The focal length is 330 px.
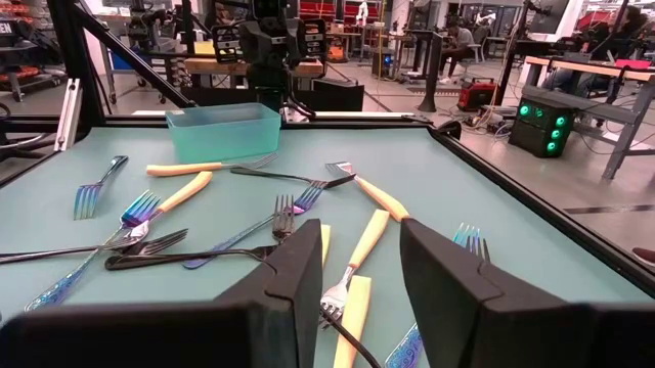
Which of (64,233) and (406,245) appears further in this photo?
(64,233)

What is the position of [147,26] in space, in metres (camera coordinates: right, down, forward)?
(-1.219, -1.075, 2.226)

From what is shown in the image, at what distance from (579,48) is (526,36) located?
72.7 centimetres

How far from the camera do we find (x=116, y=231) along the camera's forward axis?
1.214 feet

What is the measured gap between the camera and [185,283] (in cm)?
30.9

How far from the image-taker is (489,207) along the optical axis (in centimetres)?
47.2

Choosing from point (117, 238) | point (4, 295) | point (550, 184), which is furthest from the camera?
point (550, 184)

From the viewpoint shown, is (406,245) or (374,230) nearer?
(406,245)

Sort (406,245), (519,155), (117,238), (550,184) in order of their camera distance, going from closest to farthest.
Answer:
(406,245) → (117,238) → (550,184) → (519,155)

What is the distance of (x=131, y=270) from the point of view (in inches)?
12.63

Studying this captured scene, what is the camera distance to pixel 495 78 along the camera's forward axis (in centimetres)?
455.5

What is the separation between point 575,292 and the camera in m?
0.322

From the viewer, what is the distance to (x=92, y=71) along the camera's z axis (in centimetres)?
64.6

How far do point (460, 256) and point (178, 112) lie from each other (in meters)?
0.655

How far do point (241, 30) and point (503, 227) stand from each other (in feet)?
1.563

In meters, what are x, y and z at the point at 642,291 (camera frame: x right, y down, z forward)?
(0.317, 0.109, 0.329)

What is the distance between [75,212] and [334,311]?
0.339m

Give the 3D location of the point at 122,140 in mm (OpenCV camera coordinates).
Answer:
(-398, -84, 636)

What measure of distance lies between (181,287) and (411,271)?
275 mm

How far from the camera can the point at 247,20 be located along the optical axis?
51.4 cm

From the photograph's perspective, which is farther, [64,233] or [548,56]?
[548,56]

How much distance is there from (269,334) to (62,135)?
0.724 meters

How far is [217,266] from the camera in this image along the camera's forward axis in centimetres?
33.3
